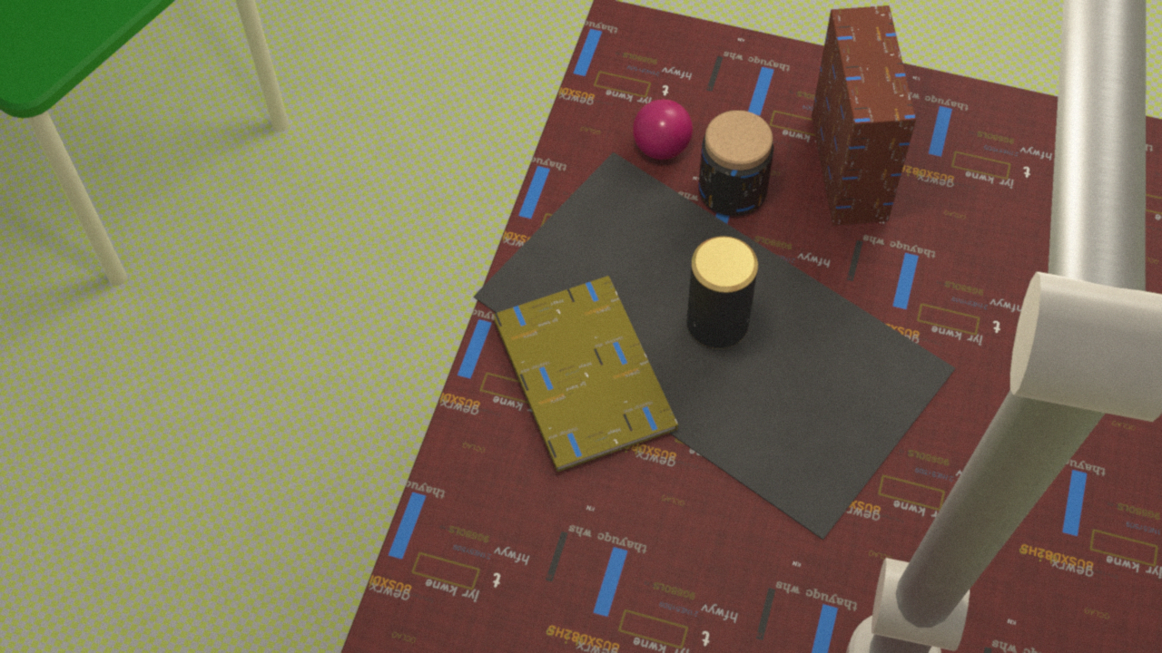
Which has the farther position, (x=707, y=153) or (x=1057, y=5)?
(x=1057, y=5)

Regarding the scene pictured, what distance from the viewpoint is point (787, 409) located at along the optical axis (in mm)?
1642

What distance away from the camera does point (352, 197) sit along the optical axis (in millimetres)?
2611

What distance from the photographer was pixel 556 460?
160.3 cm

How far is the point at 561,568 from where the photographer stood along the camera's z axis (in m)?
1.560

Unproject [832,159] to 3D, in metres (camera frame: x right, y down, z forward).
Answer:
(0.272, -0.181, 1.727)

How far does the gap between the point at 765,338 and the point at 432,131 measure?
3.735 feet

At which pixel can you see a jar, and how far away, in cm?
(735, 163), 168.1 cm

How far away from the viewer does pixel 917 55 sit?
274.6 centimetres

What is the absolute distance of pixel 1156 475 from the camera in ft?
5.255

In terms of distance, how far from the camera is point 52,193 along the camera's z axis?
262.2cm

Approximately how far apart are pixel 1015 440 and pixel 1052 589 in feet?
2.249

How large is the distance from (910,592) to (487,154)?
4.987 feet

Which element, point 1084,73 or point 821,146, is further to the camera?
point 821,146

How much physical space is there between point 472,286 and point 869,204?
93.2cm

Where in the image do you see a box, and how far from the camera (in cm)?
[861,114], 160.6 cm

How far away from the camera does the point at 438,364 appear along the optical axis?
245.1 cm

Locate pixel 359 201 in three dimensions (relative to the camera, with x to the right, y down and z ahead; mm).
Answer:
(-362, -204, 2606)

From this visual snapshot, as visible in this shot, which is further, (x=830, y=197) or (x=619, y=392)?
(x=830, y=197)
